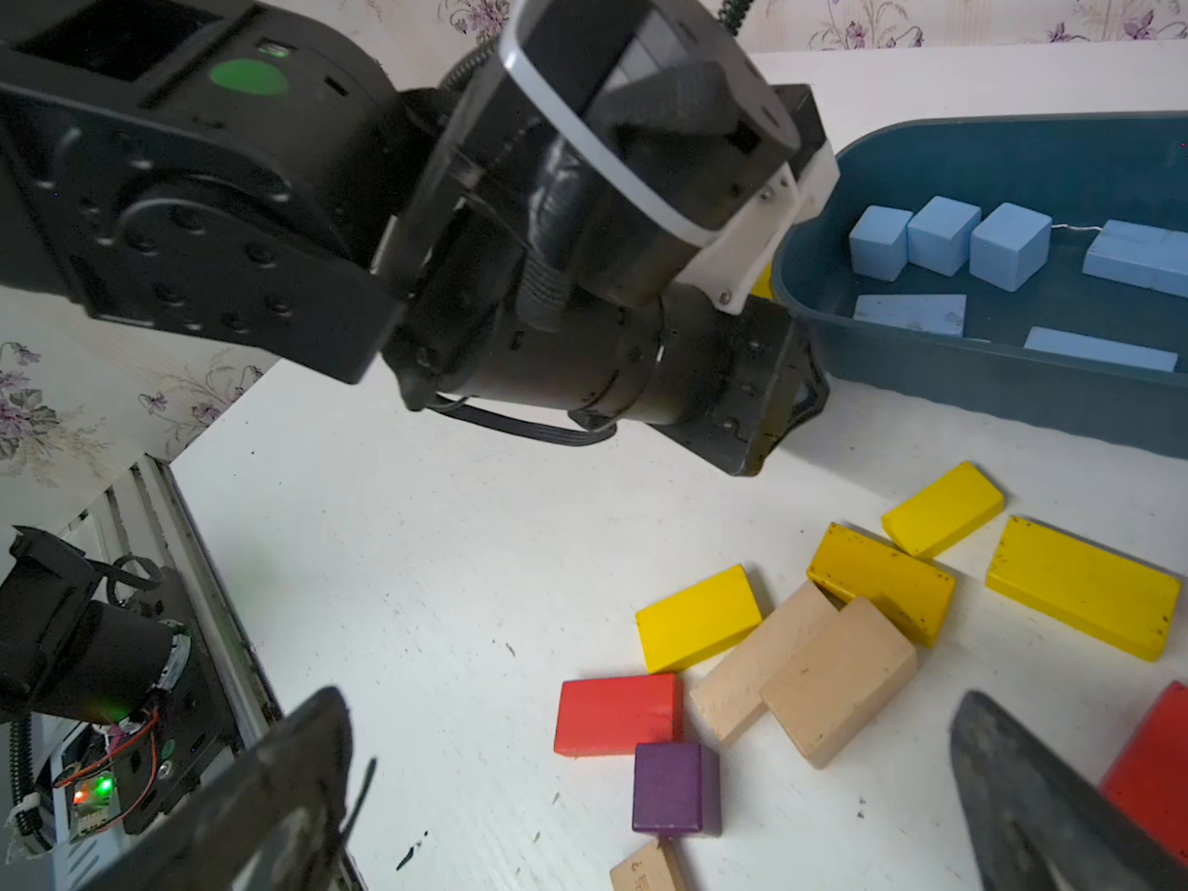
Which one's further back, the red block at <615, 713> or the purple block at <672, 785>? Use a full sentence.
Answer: Of the two, the red block at <615, 713> and the purple block at <672, 785>, the farther is the red block.
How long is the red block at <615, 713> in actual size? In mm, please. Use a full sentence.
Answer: A ruler laid along the red block at <615, 713> would read about 63 mm.
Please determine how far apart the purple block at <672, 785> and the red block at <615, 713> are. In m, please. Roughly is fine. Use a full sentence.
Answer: The segment joining the purple block at <672, 785> and the red block at <615, 713> has a length of 0.04 m.
